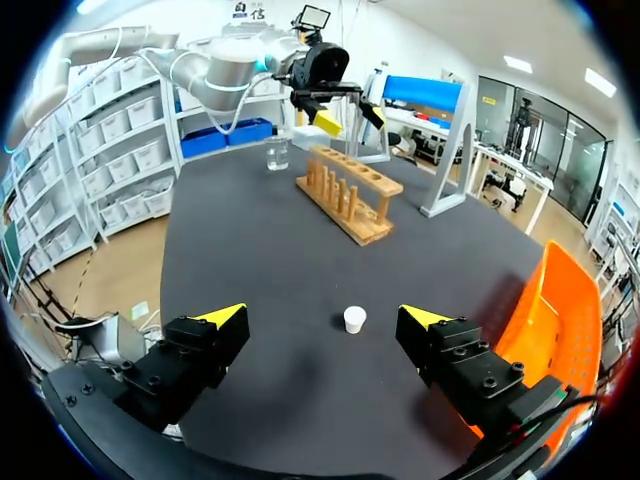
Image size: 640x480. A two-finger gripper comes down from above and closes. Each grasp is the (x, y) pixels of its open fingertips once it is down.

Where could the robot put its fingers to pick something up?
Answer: [[333, 319], [372, 328]]

